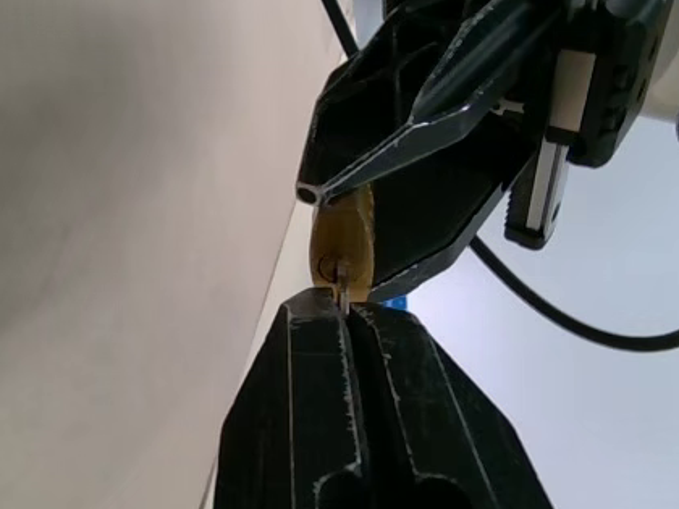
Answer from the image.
(1) Depth reading at pixel x=414, y=338?
1) 21 mm
2) 33 mm
3) 80 mm
4) 51 mm
Solution: 3
(2) I want the one farther from the camera, pixel x=235, y=230 or pixel x=115, y=262.
1) pixel x=235, y=230
2) pixel x=115, y=262
Solution: 1
(3) what depth is pixel x=55, y=50 at
1) 199 mm
2) 97 mm
3) 830 mm
4) 406 mm
Solution: 1
